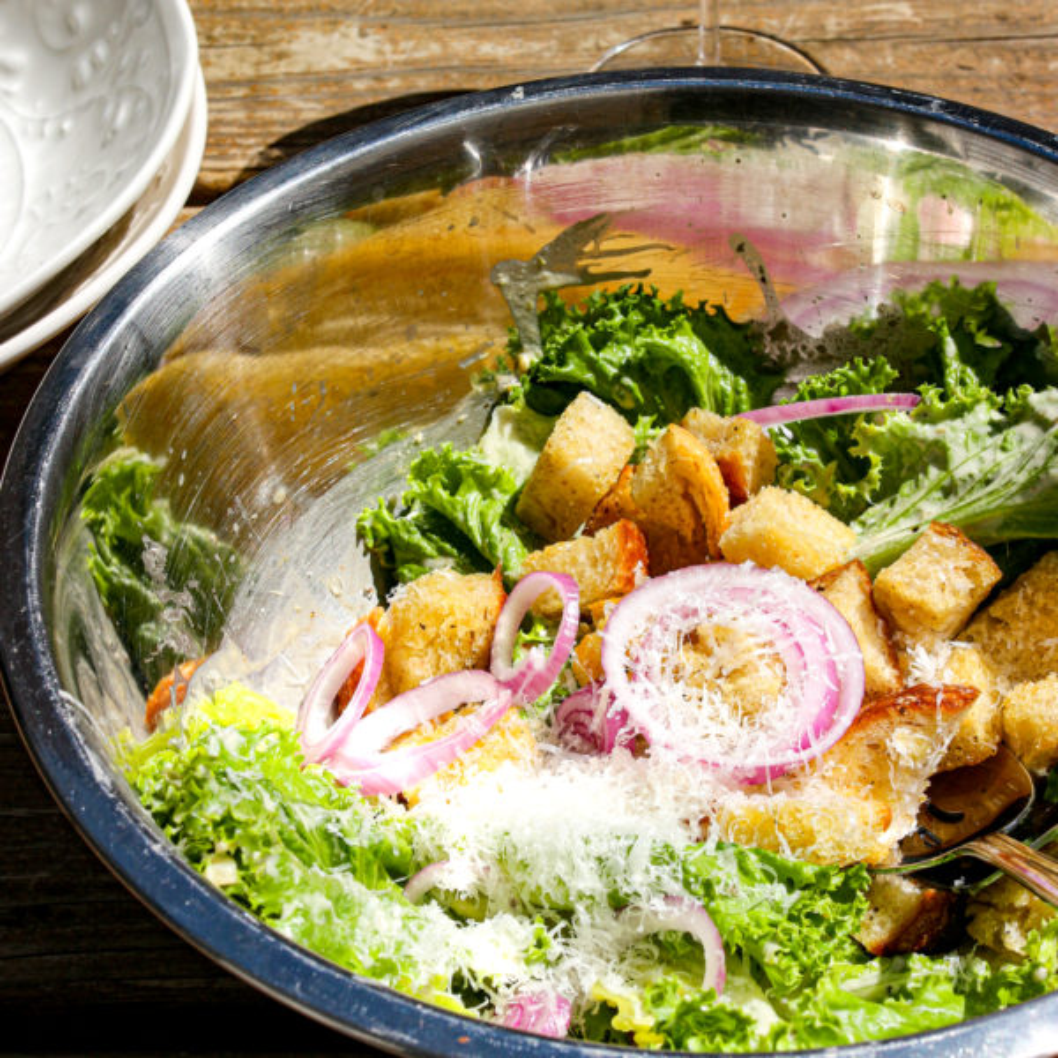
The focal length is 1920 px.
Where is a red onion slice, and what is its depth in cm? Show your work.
Pixel: (736, 602)
Edges: (607, 625), (863, 692)
Size in pixels = √((863 − 607)² + (692 − 625)²) = 265 px
Physical size ≈ 6.3 cm
Depth = focal length × physical size / size in pixels = 1920 × 6.3 / 265 = 45.6 cm
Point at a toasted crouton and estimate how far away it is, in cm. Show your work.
Pixel: (856, 783)
Edges: (741, 843), (976, 693)
Size in pixels = √((976 − 741)² + (843 − 693)²) = 279 px
Physical size ≈ 6.3 cm
Depth = focal length × physical size / size in pixels = 1920 × 6.3 / 279 = 43.4 cm
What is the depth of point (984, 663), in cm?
47.4
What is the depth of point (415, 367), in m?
0.542
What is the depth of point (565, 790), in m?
0.429
